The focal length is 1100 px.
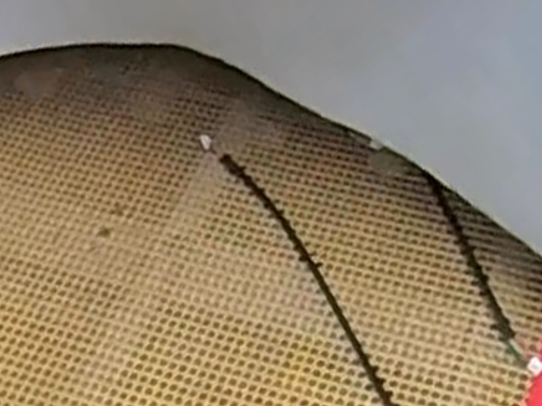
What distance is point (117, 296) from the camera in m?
0.544

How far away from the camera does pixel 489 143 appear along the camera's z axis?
0.474m

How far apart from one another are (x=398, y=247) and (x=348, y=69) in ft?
0.323

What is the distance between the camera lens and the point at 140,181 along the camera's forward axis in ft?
1.899

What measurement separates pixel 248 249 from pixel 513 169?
5.67 inches

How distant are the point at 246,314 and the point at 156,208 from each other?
0.264 feet

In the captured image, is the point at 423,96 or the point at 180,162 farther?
the point at 180,162

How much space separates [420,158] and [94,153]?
0.182 meters

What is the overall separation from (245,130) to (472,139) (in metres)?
0.159

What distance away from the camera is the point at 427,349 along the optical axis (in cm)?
50.2

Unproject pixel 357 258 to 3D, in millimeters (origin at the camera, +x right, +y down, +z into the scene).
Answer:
(43, 28, 544)

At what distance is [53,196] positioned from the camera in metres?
0.578

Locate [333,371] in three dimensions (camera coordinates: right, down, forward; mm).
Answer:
(29, 78, 503)

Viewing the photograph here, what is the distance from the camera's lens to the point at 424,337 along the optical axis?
0.507m

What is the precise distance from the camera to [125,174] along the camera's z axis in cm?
58.2

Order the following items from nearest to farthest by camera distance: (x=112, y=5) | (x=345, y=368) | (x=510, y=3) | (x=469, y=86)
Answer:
(x=510, y=3), (x=469, y=86), (x=345, y=368), (x=112, y=5)

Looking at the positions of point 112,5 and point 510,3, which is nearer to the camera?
point 510,3

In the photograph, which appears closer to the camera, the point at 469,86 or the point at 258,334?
the point at 469,86

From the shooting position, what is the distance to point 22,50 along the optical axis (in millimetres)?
588

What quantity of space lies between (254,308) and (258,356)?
0.027 meters

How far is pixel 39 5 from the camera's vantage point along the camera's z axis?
558 mm

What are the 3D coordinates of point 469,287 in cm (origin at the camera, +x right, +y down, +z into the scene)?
(9.5, 4.1, 52.3)

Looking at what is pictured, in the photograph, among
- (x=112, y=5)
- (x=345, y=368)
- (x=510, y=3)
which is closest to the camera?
(x=510, y=3)
